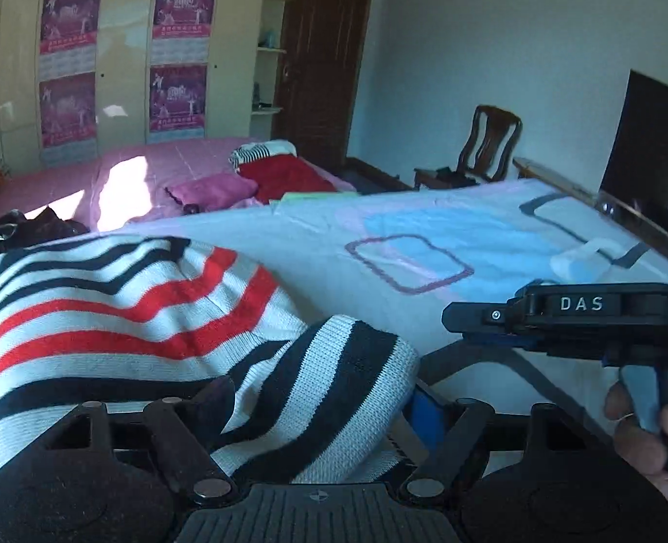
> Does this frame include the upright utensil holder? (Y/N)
N
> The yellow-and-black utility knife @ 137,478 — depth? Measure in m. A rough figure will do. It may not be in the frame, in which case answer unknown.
unknown
> Find any bedsheet and give the pixel. It may not be in the frame, in which case answer unknown.
440,212
> Of point 360,29 and point 17,238, which is a longer way from the camera?
Point 360,29
